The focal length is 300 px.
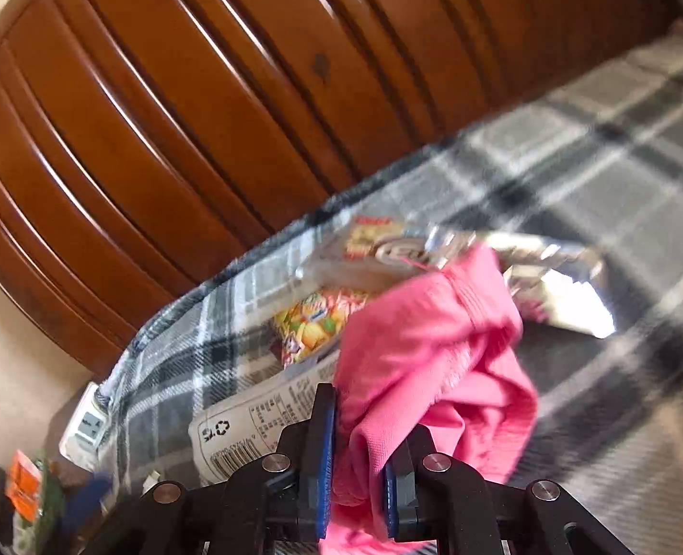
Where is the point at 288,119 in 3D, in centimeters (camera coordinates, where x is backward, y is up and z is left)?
(-34.3, 18.6, 6.3)

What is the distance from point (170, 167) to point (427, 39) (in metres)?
0.354

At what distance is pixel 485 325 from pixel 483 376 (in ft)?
0.068

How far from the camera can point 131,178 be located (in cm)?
33.7

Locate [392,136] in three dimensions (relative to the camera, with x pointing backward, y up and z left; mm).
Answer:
(-377, 178, -64)

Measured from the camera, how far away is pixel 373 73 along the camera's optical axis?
32.8cm

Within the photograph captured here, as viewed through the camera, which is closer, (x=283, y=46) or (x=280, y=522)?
(x=280, y=522)

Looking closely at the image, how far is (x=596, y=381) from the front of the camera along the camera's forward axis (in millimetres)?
127

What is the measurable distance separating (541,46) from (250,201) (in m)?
0.481

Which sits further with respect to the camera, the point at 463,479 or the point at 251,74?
the point at 251,74

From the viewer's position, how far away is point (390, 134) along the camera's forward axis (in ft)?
1.227

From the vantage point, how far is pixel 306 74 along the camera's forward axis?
1.041 ft

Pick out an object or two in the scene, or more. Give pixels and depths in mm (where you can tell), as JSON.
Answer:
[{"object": "grey plaid blanket", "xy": [618, 165]}, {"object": "crumpled pink cloth", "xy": [426, 347], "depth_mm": 91}, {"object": "silver foil packet", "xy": [546, 271]}, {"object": "dark wooden headboard", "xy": [210, 93], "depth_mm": 308}, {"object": "colourful snack packet", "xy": [316, 328]}, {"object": "barcode", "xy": [238, 456]}]

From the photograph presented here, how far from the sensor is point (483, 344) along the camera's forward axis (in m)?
0.099

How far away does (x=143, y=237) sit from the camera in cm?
38.1

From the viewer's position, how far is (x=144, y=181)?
34.4 centimetres

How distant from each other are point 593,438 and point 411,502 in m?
0.126

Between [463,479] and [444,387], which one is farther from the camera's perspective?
[444,387]
